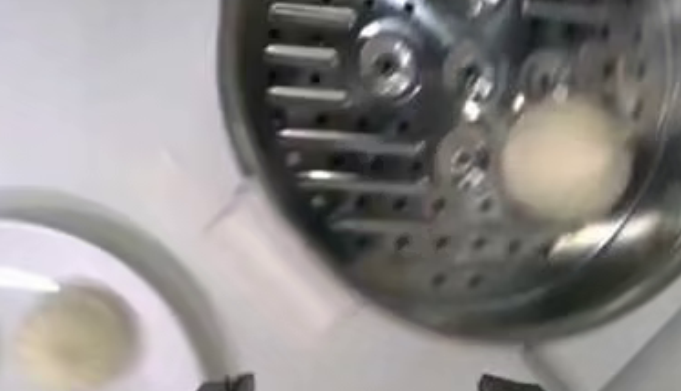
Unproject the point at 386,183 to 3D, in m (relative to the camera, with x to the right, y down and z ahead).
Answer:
(0.029, -0.007, 0.385)

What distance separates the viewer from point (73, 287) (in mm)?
443

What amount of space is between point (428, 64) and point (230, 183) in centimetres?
18.8

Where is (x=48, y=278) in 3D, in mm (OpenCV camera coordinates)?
(-218, 62, 441)

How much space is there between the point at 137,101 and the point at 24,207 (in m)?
0.116

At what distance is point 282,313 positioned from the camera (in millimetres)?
484

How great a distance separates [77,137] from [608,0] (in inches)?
15.09

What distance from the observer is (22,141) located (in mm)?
448

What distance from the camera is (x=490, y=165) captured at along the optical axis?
393 millimetres

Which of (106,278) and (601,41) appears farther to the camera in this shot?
(106,278)

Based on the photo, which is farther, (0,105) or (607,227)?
(0,105)

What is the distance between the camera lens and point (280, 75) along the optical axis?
359 mm

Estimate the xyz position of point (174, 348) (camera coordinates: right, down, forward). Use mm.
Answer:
(-130, 119, 458)

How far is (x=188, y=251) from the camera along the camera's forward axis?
47.0cm

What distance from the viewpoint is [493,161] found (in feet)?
1.289

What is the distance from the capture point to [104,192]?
1.504 feet

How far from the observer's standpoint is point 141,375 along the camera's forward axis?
456mm

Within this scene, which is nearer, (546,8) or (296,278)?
(546,8)

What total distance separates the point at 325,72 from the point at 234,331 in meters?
0.227

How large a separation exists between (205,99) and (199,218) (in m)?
0.093

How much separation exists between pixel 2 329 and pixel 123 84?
0.670 feet
